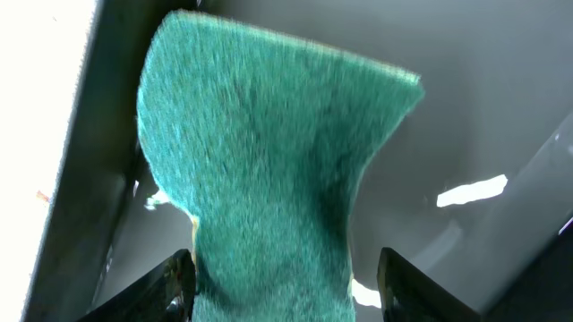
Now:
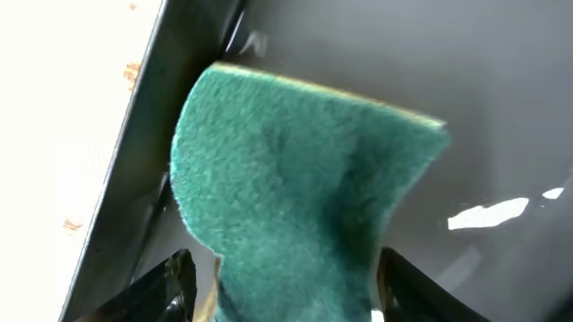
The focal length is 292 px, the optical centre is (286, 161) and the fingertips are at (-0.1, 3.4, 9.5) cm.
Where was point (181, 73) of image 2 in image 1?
[141, 22]
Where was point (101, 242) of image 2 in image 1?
[69, 206]
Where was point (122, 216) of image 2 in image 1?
[91, 182]
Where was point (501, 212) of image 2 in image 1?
[484, 188]
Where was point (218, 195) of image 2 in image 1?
[188, 151]
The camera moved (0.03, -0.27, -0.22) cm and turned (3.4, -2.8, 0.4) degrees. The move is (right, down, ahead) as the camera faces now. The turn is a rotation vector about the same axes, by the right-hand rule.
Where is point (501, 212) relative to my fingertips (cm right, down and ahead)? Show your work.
Match in image 1: (484, 188)
Lens distortion: small
Corrected for the turn = (484, 188) rotated by (-3.4, 2.8, -0.4) degrees = (507, 205)
Disparity in y = 205 − 212 = -7 px, too small to triangulate
Depth by eye ≈ 11.4 cm
Right of the camera = (x − centre x) × depth ÷ focal length = (501 − 286) × 11.4 ÷ 292 = 8.4 cm
Down from the camera = (y − centre y) × depth ÷ focal length = (212 − 161) × 11.4 ÷ 292 = 2.0 cm
From the fingertips = (right, down, depth) − fingertips = (8.4, 2.0, 11.4) − (-0.1, 3.4, 9.5) = (8.5, -1.4, 1.9) cm
Between the fingers? no
